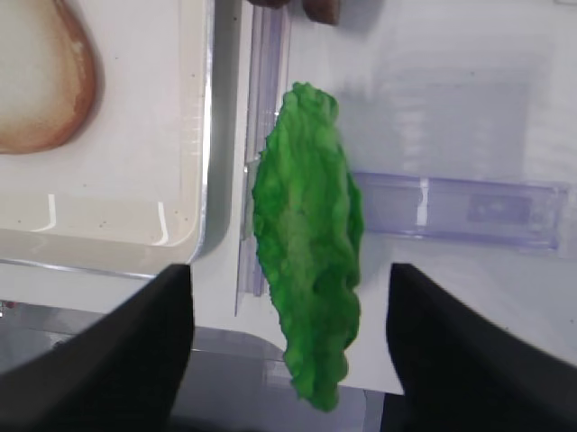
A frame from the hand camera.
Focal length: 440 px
planar TCP move to the green frilly lettuce at (305,193): 0.6cm to the right, 1.3cm up
forward gap from the fingertips along the tool axis to the green frilly lettuce at (305,193): 4.3cm
